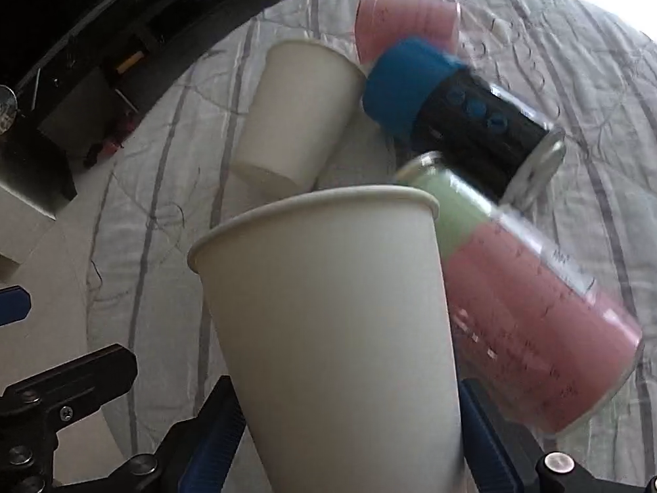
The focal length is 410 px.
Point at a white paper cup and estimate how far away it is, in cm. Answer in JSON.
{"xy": [324, 288], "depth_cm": 8.2}
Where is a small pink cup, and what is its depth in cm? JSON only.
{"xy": [386, 18], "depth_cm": 22.7}
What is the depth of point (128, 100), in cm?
128.1
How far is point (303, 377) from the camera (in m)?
0.083
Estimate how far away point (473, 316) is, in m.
0.158
